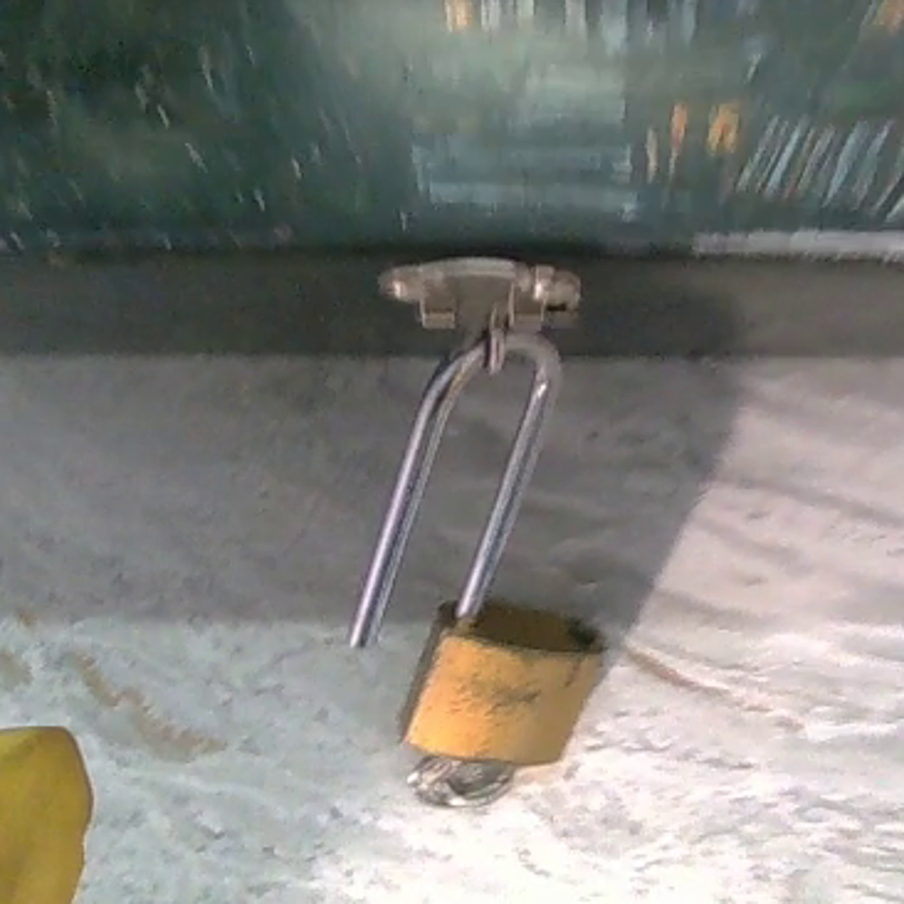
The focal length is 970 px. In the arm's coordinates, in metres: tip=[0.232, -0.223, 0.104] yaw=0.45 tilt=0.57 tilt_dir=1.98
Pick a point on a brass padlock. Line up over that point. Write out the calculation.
Brass padlock: pixel (502, 687)
Going straight down, the gripper lands at: (557, 673)
Gap right in the picture ≈ -0.010 m
Gap up in the picture ≈ -0.002 m
Picture right, in the arm's axes = (cos(yaw), sin(yaw)) = (cos(0.45), sin(0.45)) = (0.900, 0.435)
Picture up, in the arm's axes = (-sin(yaw), cos(yaw)) = (-0.435, 0.900)
Move = gap right × picture right + gap up × picture up = -0.010 × (0.900, 0.435) + (-0.002) × (-0.435, 0.900) = (-0.008, -0.006) m
Target = tip + move = (0.232, -0.223) + (-0.008, -0.006) = (0.224, -0.229) m
Distance to move = √((-0.008)² + (-0.006)²) = 0.010 m
Lined up to begin with (within 0.02 m)? 0.010 < 0.02, so yes
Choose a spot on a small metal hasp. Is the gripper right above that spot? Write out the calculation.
Small metal hasp: pixel (480, 287)
Going straight down, the gripper lands at: (557, 673)
Gap right in the picture ≈ -0.010 m
Gap up in the picture ≈ 0.053 m
Picture right, in the arm's axes = (cos(yaw), sin(yaw)) = (cos(0.45), sin(0.45)) = (0.900, 0.435)
Picture up, in the arm's axes = (-sin(yaw), cos(yaw)) = (-0.435, 0.900)
Move = gap right × picture right + gap up × picture up = -0.010 × (0.900, 0.435) + 0.053 × (-0.435, 0.900) = (-0.032, 0.043) m
Target = tip + move = (0.232, -0.223) + (-0.032, 0.043) = (0.200, -0.180) m
Distance to move = √((-0.032)² + 0.043²) = 0.054 m
Lined up (within 0.02 m)? 0.054 ≥ 0.02, so no
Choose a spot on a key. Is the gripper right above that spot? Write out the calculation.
Key: pixel (460, 779)
Going straight down, the gripper lands at: (557, 673)
Gap right in the picture ≈ -0.018 m
Gap up in the picture ≈ -0.021 m
Picture right, in the arm's axes = (cos(yaw), sin(yaw)) = (cos(0.45), sin(0.45)) = (0.900, 0.435)
Picture up, in the arm's axes = (-sin(yaw), cos(yaw)) = (-0.435, 0.900)
Move = gap right × picture right + gap up × picture up = -0.018 × (0.900, 0.435) + (-0.021) × (-0.435, 0.900) = (-0.007, -0.027) m
Target = tip + move = (0.232, -0.223) + (-0.007, -0.027) = (0.225, -0.250) m
Distance to move = √((-0.007)² + (-0.027)²) = 0.028 m
Lined up (within 0.02 m)? 0.028 ≥ 0.02, so no
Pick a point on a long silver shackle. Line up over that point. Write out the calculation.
Long silver shackle: pixel (510, 480)
Going straight down, the gripper lands at: (557, 673)
Gap right in the picture ≈ -0.009 m
Gap up in the picture ≈ 0.033 m
Picture right, in the arm's axes = (cos(yaw), sin(yaw)) = (cos(0.45), sin(0.45)) = (0.900, 0.435)
Picture up, in the arm's axes = (-sin(yaw), cos(yaw)) = (-0.435, 0.900)
Move = gap right × picture right + gap up × picture up = -0.009 × (0.900, 0.435) + 0.033 × (-0.435, 0.900) = (-0.022, 0.026) m
Target = tip + move = (0.232, -0.223) + (-0.022, 0.026) = (0.210, -0.197) m
Distance to move = √((-0.022)² + 0.026²) = 0.034 m
Lined up to begin with (within 0.02 m)? 0.034 ≥ 0.02, so no
